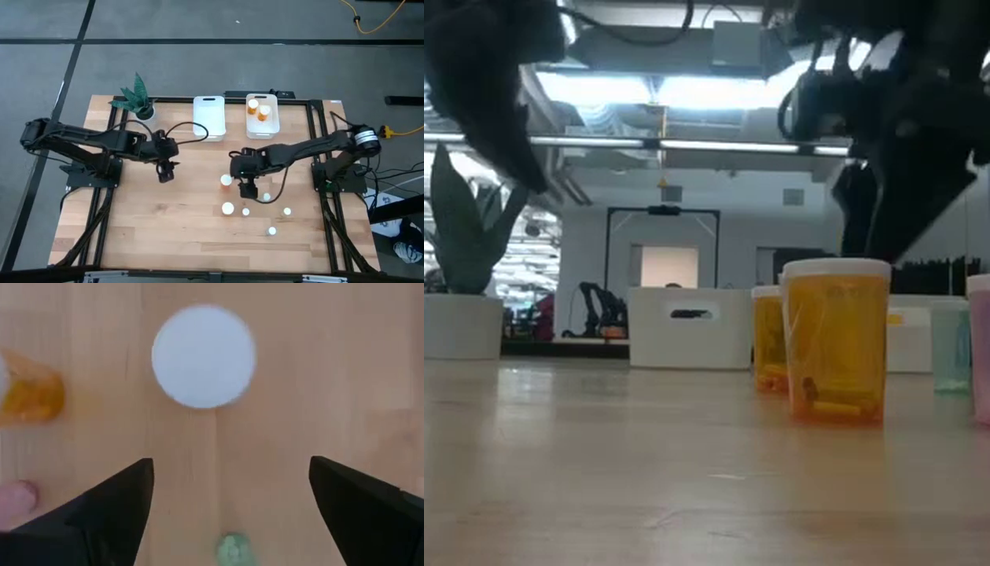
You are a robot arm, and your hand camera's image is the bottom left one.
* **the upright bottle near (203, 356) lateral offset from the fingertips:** 0.013 meters to the left.
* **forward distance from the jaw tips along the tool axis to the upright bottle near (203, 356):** 0.022 meters.
